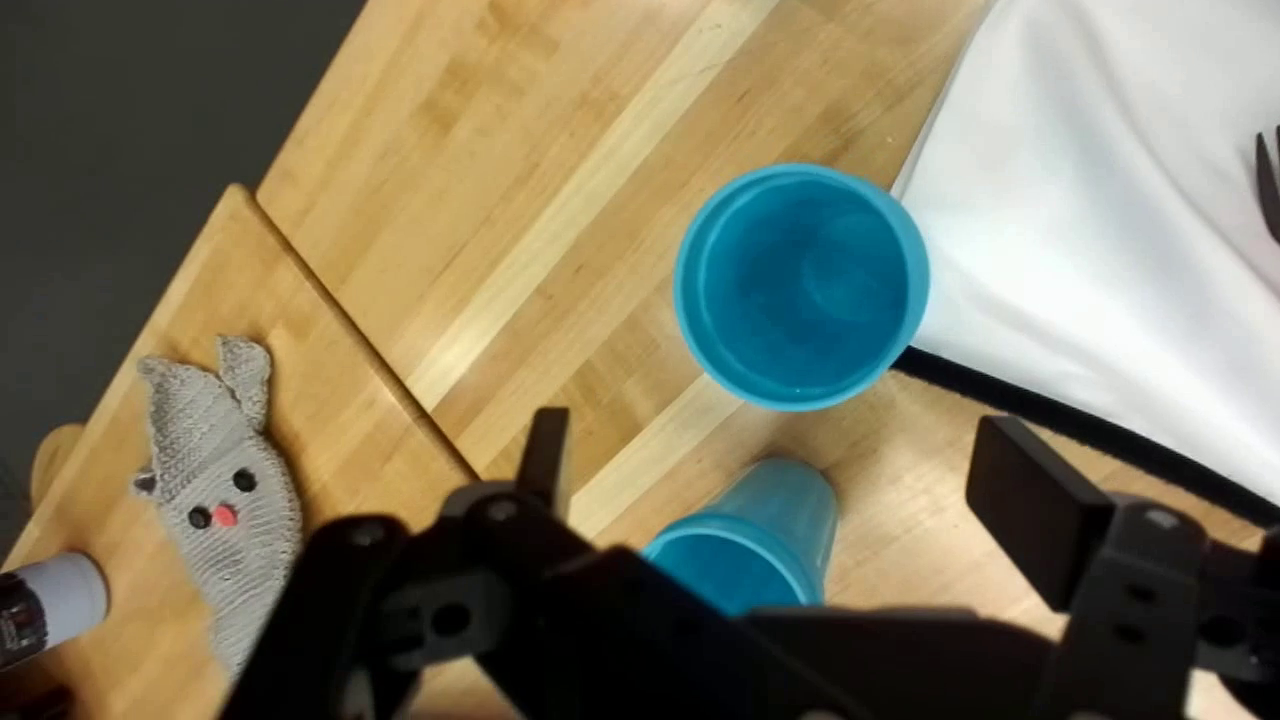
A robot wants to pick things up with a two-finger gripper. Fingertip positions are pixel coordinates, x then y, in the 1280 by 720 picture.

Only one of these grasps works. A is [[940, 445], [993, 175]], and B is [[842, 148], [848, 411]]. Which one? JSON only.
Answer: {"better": "B", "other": "slips"}

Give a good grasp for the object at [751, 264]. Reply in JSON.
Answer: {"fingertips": [[848, 362], [891, 179]]}

